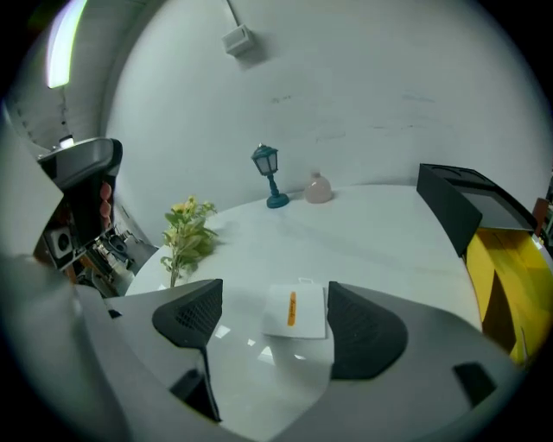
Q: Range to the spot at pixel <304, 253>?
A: roughly 224 mm
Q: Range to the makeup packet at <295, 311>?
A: roughly 141 mm
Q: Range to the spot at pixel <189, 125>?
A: roughly 433 mm
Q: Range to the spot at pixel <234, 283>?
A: roughly 206 mm
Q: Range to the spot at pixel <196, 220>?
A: roughly 278 mm
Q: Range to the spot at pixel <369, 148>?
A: roughly 310 mm
